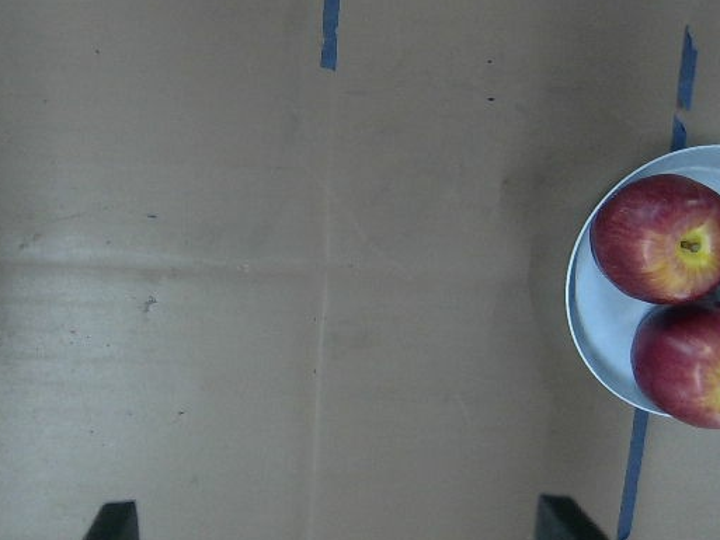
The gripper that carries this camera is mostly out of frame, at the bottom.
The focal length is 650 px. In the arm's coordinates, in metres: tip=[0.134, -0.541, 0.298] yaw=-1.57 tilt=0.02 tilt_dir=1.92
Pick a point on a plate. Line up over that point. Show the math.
Plate: at (605, 317)
Where the gripper would land: (312, 319)
Error right in the image ≈ 0.203 m
Error up in the image ≈ -0.001 m
Image right, in the arm's axes = (cos(yaw), sin(yaw)) = (cos(-1.57), sin(-1.57)) = (0.001, -1.000)
Image up, in the arm's axes = (-sin(yaw), cos(yaw)) = (1.000, 0.001)
Move = error right × image right + error up × image up = 0.203 × (0.001, -1.000) + (-0.001) × (1.000, 0.001) = (-0.001, -0.203) m
Goal = tip + move = (0.134, -0.541) + (-0.001, -0.203) = (0.133, -0.744) m
Distance to move = √((-0.001)² + (-0.203)²) = 0.203 m
Lined up before moving (within 0.02 m)? 0.203 ≥ 0.02, so no
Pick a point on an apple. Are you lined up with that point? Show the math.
Apple: at (661, 236)
Where the gripper would land: (312, 319)
Error right in the image ≈ 0.201 m
Error up in the image ≈ 0.058 m
Image right, in the arm's axes = (cos(yaw), sin(yaw)) = (cos(-1.57), sin(-1.57)) = (0.001, -1.000)
Image up, in the arm's axes = (-sin(yaw), cos(yaw)) = (1.000, 0.001)
Move = error right × image right + error up × image up = 0.201 × (0.001, -1.000) + 0.058 × (1.000, 0.001) = (0.058, -0.201) m
Goal = tip + move = (0.134, -0.541) + (0.058, -0.201) = (0.192, -0.742) m
Distance to move = √(0.058² + (-0.201)²) = 0.209 m
Lined up (within 0.02 m)? 0.209 ≥ 0.02, so no
